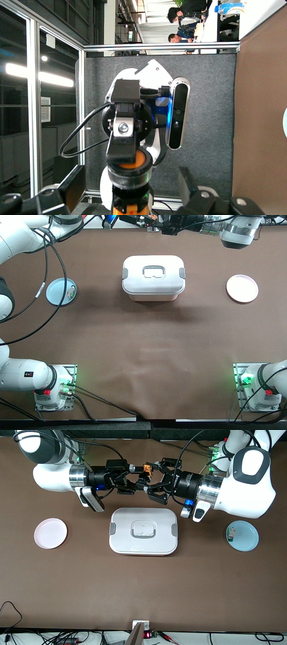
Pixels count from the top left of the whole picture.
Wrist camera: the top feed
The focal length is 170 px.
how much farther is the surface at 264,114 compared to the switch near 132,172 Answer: 75.5 centimetres more distance.
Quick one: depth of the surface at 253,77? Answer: About 102.2 centimetres.
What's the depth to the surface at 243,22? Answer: 116.3 centimetres.
